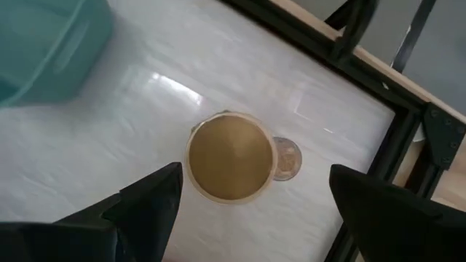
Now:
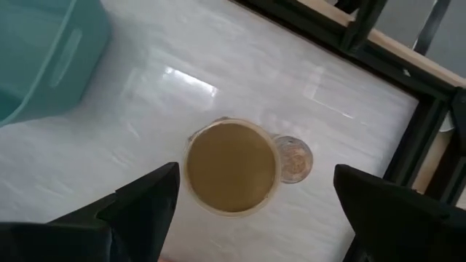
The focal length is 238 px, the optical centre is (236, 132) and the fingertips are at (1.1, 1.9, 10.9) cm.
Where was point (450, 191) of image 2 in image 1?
[422, 192]
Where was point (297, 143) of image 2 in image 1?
[287, 143]
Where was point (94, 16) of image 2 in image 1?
[101, 12]
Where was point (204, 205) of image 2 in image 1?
[202, 192]
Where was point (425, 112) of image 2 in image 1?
[401, 123]
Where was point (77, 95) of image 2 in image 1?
[75, 86]
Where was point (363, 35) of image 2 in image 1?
[349, 49]
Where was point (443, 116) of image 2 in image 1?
[416, 127]
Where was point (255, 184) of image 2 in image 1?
[252, 174]
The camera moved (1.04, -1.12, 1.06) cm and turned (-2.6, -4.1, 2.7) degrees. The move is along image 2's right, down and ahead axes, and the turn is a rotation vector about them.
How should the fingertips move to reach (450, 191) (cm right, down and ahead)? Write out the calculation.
In image 1: (422, 192)
Lens distortion: small, but the point shifts too little to triangulate reliably
Depth by eye ≈ 25.3 cm
Right of the camera ≈ 23.1 cm
Down from the camera ≈ 6.3 cm
From the fingertips = (right, down, depth) - fingertips = (23.1, 6.3, 25.3) - (1.1, 1.9, 10.9) = (22.0, 4.4, 14.4) cm
Would closing now pinch that exact spot? no
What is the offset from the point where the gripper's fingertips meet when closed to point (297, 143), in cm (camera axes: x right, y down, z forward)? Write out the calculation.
In image 1: (287, 143)
Lens distortion: small
Without the rotation = (287, 143) rotated by (2.6, 4.1, -2.7) degrees = (305, 129)
Disparity in y = 129 - 143 = -14 px
Pixels from centre = 129 - 132 = -3 px
Depth = (focal length · move down - pixels from centre · move ahead) / disparity = (238 · (-1.12) - (-3) · 1.06) / (-14) = (-266.56 - (-3.18)) / (-14) = -263.38 / (-14) = 18.8 cm
Right of the camera = (x - centre x) · depth / focal length = (297 - 236) · 18.8 / 238 = 4.8 cm
Down from the camera = (y - centre y) · depth / focal length = (143 - 132) · 18.8 / 238 = 0.9 cm
From the fingertips = (right, down, depth) - fingertips = (4.8, 0.9, 18.8) - (1.1, 1.9, 10.9) = (3.7, -1.0, 7.9) cm
Would closing now pinch that exact spot? no
